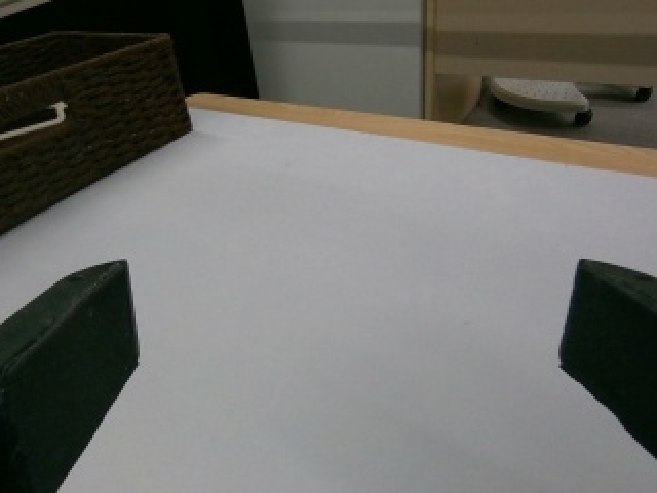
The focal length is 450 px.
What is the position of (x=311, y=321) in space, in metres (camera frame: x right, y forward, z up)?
(-0.012, 0.295, -0.049)

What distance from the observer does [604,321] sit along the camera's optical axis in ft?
0.27

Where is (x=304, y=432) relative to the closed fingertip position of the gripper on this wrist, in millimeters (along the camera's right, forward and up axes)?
(-16, 121, -91)

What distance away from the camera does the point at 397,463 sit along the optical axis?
21.7 centimetres

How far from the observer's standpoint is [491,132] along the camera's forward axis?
0.52 m

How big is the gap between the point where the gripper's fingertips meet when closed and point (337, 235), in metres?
0.25

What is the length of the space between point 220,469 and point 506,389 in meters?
0.15

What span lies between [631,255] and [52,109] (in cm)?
51.6

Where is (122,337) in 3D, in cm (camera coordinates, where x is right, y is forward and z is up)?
(-4.1, 8.6, -1.8)

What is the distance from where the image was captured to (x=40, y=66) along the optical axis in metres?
0.62

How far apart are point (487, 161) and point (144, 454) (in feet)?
1.22

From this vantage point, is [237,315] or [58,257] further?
[58,257]

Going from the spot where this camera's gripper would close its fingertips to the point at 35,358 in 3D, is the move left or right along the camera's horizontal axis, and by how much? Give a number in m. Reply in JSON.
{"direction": "left", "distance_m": 0.045}

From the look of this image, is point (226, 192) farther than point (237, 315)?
Yes

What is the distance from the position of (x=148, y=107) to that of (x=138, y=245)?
0.698 ft

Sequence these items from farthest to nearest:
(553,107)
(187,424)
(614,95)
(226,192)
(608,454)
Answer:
1. (614,95)
2. (553,107)
3. (226,192)
4. (187,424)
5. (608,454)

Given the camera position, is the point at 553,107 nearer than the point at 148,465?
No

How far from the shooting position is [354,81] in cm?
160.7

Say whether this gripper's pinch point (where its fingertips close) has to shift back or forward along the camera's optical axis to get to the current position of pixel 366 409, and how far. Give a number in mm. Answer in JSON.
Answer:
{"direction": "forward", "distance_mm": 128}

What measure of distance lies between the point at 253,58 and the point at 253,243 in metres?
1.54

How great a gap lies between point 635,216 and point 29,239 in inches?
20.48

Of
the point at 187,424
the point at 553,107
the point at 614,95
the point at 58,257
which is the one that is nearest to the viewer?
the point at 187,424

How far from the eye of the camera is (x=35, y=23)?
1.03m

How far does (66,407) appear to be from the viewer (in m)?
0.07

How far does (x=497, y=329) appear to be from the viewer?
27.4 centimetres

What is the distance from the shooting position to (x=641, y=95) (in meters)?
1.84

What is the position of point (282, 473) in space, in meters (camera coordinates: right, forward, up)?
(-0.023, 0.217, -0.111)
